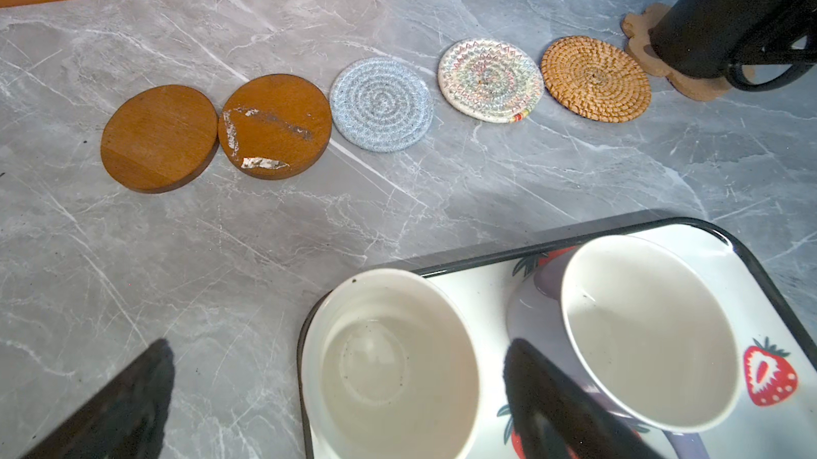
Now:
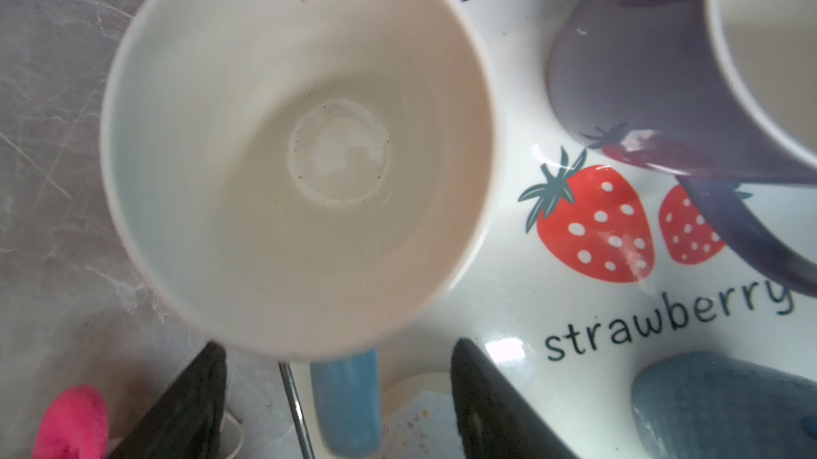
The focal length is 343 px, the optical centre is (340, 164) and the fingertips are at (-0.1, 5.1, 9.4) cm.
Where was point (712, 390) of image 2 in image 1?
out of view
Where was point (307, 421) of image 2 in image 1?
out of view
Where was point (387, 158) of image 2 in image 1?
[405, 372]
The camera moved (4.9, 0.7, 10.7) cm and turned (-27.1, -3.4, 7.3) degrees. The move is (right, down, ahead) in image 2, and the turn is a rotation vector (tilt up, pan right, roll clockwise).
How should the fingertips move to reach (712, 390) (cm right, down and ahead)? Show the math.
In image 1: out of view, so can't triangulate
Depth by eye ≈ 13.5 cm
Right of the camera ≈ 14.7 cm
Down from the camera ≈ 8.3 cm
From the fingertips = (right, down, depth) - fingertips = (14.7, 8.3, 13.5) - (-0.1, 5.1, 9.4) = (14.8, 3.2, 4.1) cm
Is that point where the fingertips would close? no
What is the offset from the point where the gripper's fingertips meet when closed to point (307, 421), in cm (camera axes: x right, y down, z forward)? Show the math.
In image 1: out of view, so can't triangulate
Depth by eye ≈ 15.9 cm
Right of the camera ≈ -1.5 cm
Down from the camera ≈ 11.1 cm
From the fingertips = (right, down, depth) - fingertips = (-1.5, 11.1, 15.9) - (-0.1, 5.1, 9.4) = (-1.4, 6.0, 6.5) cm
Is that point where the fingertips would close? no
